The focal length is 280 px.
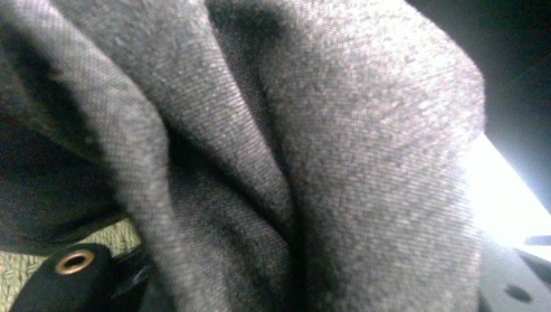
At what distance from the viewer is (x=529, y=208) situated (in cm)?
53.7

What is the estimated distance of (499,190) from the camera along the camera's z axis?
0.54m

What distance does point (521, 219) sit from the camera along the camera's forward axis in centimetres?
50.9
